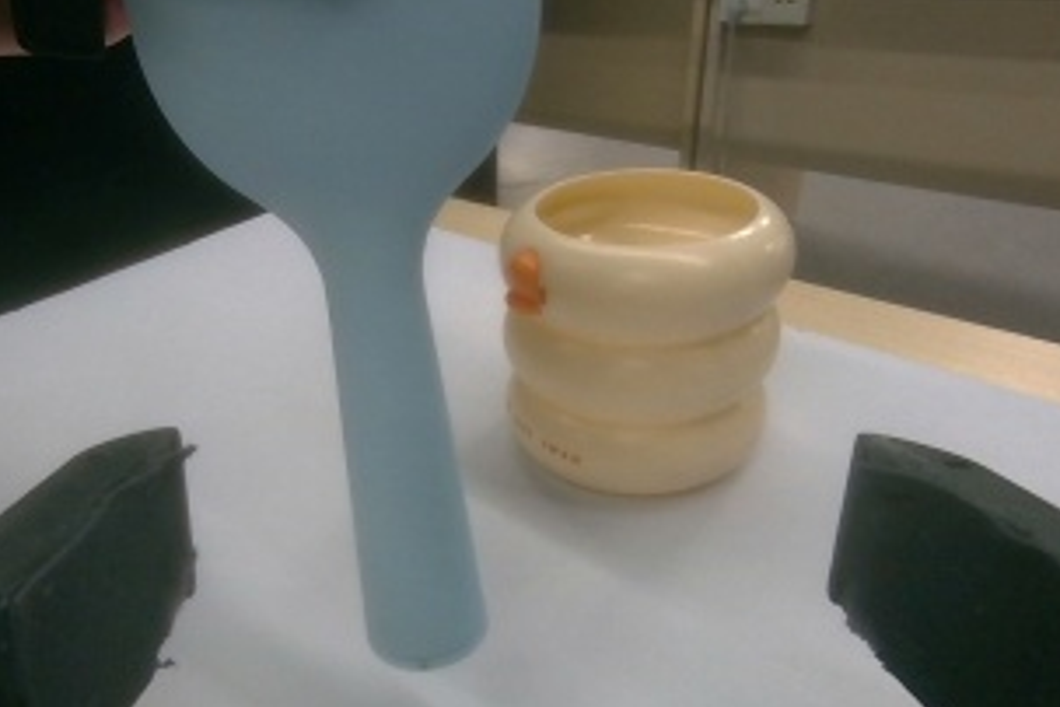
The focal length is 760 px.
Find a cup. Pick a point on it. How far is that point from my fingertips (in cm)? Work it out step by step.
Where the fingertips would meet: pixel (499, 471), depth ≈ 11.2 cm
Cup: pixel (648, 250), depth ≈ 23.8 cm
Ahead = object depth - fingertip depth = 23.8 - 11.2 = 12.6 cm
Right of the fingertips ≈ 5.7 cm
Down from the fingertips ≈ -6.0 cm
Straight-line distance = √(ahead² + right² + down²) = √(12.6² + 5.7² + (-6.0)²) = 15.1 cm
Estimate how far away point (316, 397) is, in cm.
37.0
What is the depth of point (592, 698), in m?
0.223
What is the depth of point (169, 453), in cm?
8.6
